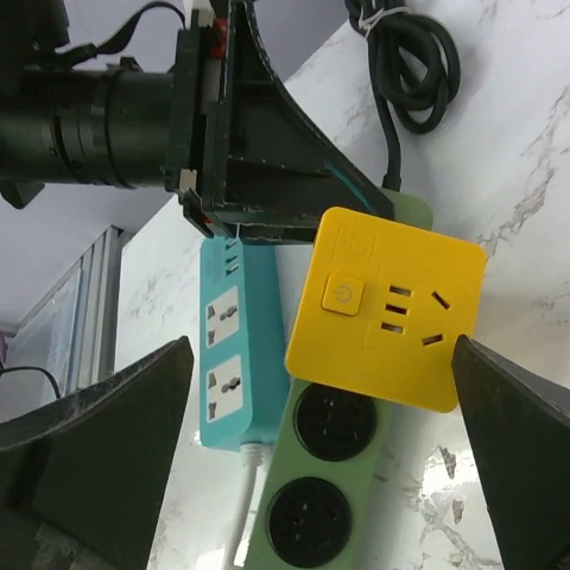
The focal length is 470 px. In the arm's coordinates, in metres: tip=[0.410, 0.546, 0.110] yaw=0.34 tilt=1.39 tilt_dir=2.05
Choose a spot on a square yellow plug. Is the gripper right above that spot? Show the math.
Square yellow plug: at (392, 290)
Spot straight below the gripper: (330, 354)
Gap right in the image: about 0.020 m
Gap up in the image: about 0.020 m
Image right, in the arm's axes = (cos(yaw), sin(yaw)) = (cos(0.34), sin(0.34)) = (0.943, 0.333)
Image up, in the arm's axes = (-sin(yaw), cos(yaw)) = (-0.333, 0.943)
Move = gap right * image right + gap up * image up = 0.020 * (0.943, 0.333) + 0.020 * (-0.333, 0.943) = (0.012, 0.026) m
Goal = tip + move = (0.410, 0.546) + (0.012, 0.026) = (0.422, 0.572) m
Length of the move = sqrt(0.012^2 + 0.026^2) = 0.029 m
Lined up (within 0.02 m)? 0.029 >= 0.02, so no
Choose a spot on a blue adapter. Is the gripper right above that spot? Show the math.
Blue adapter: at (244, 377)
Spot straight below the gripper: (330, 354)
Gap right in the image: about -0.112 m
Gap up in the image: about 0.027 m, after correcting for the viewing angle (in raw pixels, the point is below the landing spot)
Image right, in the arm's axes = (cos(yaw), sin(yaw)) = (cos(0.34), sin(0.34)) = (0.943, 0.333)
Image up, in the arm's axes = (-sin(yaw), cos(yaw)) = (-0.333, 0.943)
Move = gap right * image right + gap up * image up = -0.112 * (0.943, 0.333) + 0.027 * (-0.333, 0.943) = (-0.115, -0.012) m
Goal = tip + move = (0.410, 0.546) + (-0.115, -0.012) = (0.295, 0.534) m
Length of the move = sqrt((-0.115)^2 + (-0.012)^2) = 0.116 m
Lined up (within 0.02 m)? 0.116 >= 0.02, so no
